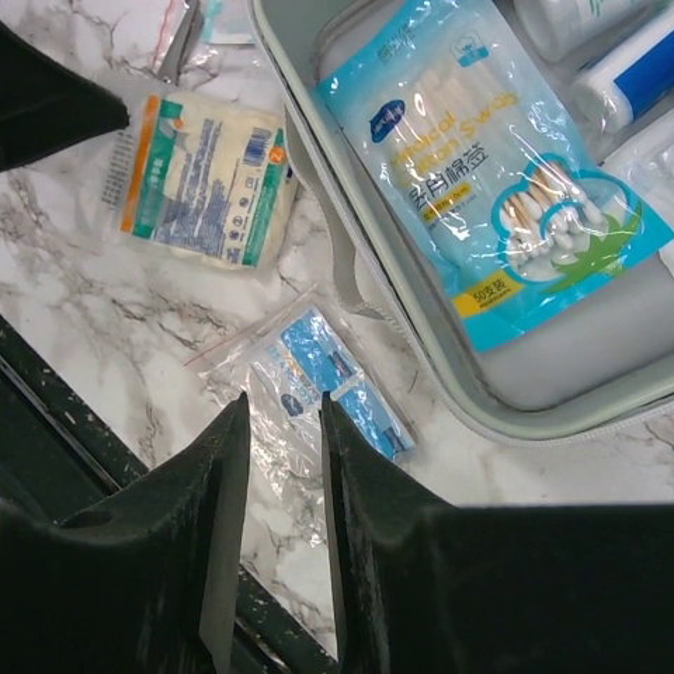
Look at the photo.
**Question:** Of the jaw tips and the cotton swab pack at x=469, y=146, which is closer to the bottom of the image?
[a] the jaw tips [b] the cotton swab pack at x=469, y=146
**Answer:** [a] the jaw tips

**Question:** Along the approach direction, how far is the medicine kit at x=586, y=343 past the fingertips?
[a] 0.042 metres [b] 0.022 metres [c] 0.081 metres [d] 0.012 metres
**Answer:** [c] 0.081 metres

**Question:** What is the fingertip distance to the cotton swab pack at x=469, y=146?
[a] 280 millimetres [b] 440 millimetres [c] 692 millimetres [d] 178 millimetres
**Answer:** [d] 178 millimetres

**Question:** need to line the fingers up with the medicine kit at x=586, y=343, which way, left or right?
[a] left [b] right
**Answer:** [b] right

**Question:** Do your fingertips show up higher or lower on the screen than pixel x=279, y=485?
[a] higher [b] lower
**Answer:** [a] higher

